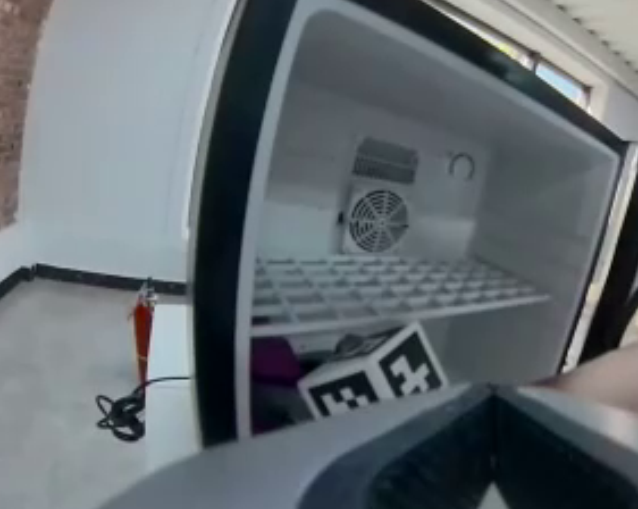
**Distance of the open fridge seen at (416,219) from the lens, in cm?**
~43.1 cm.

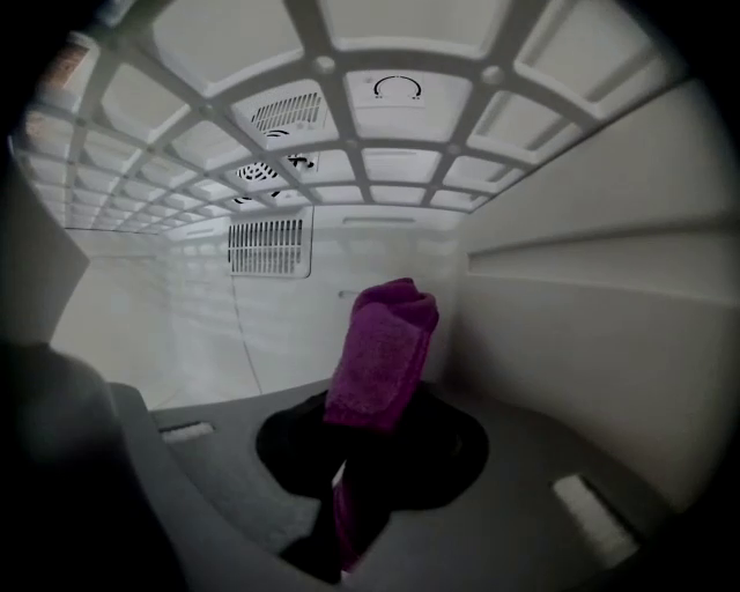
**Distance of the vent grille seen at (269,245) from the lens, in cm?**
~13.8 cm.

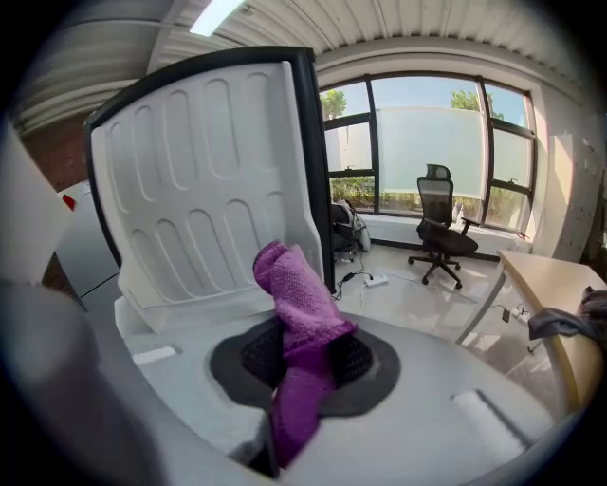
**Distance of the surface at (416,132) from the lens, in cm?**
~131.4 cm.

